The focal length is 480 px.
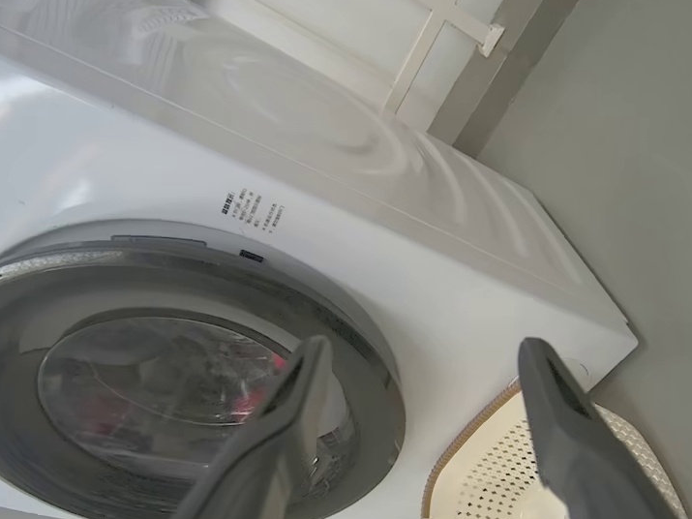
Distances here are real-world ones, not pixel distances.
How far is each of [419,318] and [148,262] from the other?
0.264 metres

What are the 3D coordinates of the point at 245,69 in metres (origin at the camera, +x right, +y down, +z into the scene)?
(-0.121, -0.232, 0.636)

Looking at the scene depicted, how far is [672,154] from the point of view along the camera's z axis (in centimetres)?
64.4

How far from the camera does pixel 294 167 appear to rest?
0.464m

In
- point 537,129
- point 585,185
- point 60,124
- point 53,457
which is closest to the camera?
point 60,124

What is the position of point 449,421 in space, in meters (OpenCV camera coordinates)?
(0.136, 0.215, 0.600)

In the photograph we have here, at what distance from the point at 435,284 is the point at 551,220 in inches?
17.46

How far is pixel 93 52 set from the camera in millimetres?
461

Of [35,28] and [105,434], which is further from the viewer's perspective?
[105,434]

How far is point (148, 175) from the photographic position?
1.403ft

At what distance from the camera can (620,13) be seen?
2.967ft

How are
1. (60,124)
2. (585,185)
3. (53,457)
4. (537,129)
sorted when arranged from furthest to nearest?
1. (537,129)
2. (585,185)
3. (53,457)
4. (60,124)

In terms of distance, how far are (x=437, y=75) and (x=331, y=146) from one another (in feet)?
3.171

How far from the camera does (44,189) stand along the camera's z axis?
434 mm

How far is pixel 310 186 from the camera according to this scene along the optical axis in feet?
1.472

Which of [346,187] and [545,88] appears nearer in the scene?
[346,187]

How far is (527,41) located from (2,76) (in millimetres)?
1088

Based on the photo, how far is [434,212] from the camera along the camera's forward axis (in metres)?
0.550

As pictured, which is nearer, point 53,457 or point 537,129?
point 53,457

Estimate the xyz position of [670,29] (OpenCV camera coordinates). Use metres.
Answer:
(0.530, -0.381, 0.751)

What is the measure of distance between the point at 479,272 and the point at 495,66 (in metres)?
0.907

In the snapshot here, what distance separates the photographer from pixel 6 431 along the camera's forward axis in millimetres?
548

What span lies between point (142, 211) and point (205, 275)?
0.087 m
